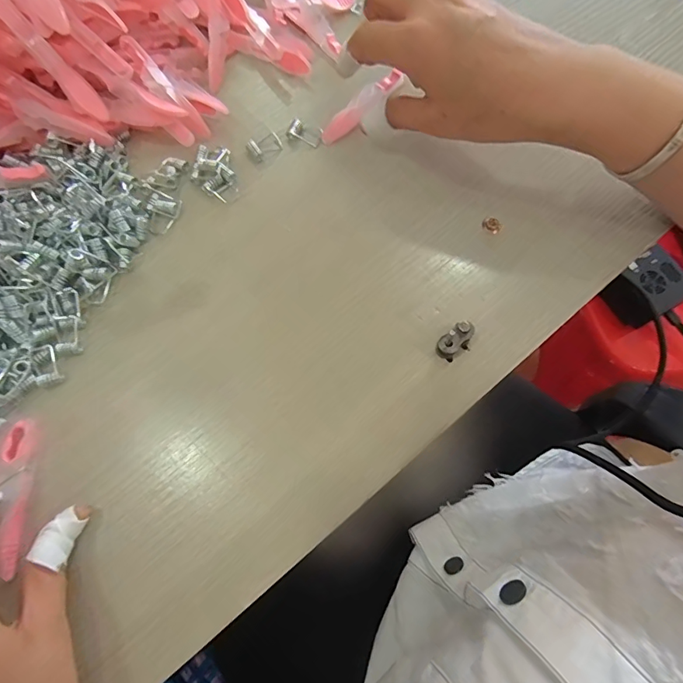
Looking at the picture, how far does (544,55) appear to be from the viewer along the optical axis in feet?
0.71

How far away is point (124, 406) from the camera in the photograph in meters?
0.25

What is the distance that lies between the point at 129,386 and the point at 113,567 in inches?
3.74

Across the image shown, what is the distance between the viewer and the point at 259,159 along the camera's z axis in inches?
12.17

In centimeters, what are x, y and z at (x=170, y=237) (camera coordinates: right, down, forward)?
(-11.2, -6.8, 29.3)

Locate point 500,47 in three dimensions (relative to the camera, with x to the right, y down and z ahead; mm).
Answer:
(79, -146, 222)

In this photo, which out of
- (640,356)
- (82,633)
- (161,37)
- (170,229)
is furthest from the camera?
(640,356)

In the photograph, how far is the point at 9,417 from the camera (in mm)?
251

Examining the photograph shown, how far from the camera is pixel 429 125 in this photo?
0.26 m

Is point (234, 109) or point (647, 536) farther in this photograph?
point (234, 109)

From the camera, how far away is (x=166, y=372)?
260 mm

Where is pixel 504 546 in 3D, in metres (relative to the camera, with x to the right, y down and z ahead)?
(0.115, 0.144, 0.313)

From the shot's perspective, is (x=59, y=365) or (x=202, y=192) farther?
(x=202, y=192)

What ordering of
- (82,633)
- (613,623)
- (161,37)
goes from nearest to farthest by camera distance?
(613,623)
(82,633)
(161,37)

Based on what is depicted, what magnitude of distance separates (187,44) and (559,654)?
1.434ft

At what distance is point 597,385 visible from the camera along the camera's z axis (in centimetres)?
57.7

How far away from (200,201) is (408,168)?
14.3 centimetres

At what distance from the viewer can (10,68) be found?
0.921ft

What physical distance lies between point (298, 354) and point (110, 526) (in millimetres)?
134

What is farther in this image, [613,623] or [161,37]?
[161,37]

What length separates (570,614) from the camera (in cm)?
20.5

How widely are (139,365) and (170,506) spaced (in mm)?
83

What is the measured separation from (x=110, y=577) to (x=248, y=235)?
0.21 m
